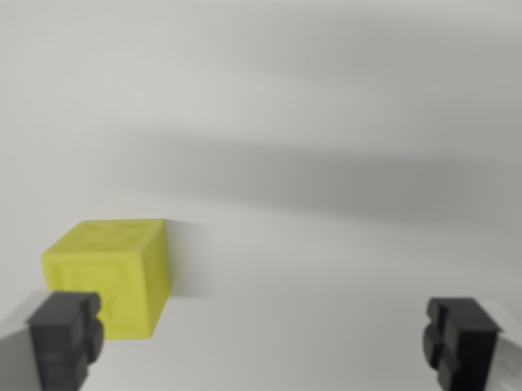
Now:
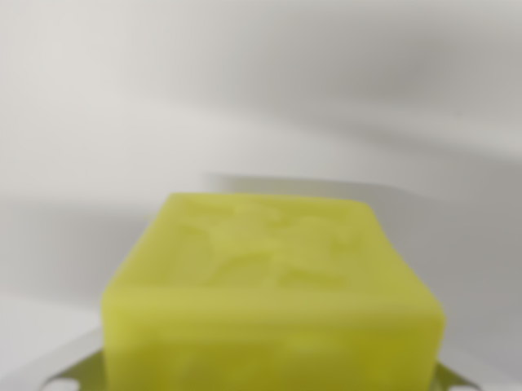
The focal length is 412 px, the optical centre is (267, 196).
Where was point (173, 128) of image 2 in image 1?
[70, 201]
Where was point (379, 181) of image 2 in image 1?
[175, 219]
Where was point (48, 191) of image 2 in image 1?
[14, 235]
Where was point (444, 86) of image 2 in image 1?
[195, 174]
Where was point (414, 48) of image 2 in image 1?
[177, 158]
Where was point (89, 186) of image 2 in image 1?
[33, 232]
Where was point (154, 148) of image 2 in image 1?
[63, 211]
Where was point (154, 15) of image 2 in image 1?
[55, 152]
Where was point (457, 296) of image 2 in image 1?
[227, 274]
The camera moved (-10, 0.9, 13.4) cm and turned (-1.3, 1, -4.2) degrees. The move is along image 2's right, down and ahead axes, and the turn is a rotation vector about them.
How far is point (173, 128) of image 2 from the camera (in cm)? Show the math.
In image 1: (70, 201)
Lens distortion: small
Corrected for the turn = (70, 201) rotated by (1.3, -1, 4.2) degrees = (62, 177)
Shift in x = 62 - 173 = -111 px
Pixels from centre = 62 - 267 = -205 px
Depth = (focal length * move right - pixels from centre * move ahead) / shift = (412 * (-10) - (-205) * 13.4) / (-111) = (-4120 - (-2747)) / (-111) = -1373 / (-111) = 12.4 cm
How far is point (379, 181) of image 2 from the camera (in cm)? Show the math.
In image 1: (175, 219)
Lens distortion: small
Corrected for the turn = (175, 219) rotated by (1.3, -1, 4.2) degrees = (166, 203)
Shift in x = 166 - 379 = -213 px
Pixels from centre = 166 - 267 = -101 px
Depth = (focal length * move right - pixels from centre * move ahead) / shift = (412 * (-10) - (-101) * 13.4) / (-213) = (-4120 - (-1353.4)) / (-213) = -2766.6 / (-213) = 13.0 cm
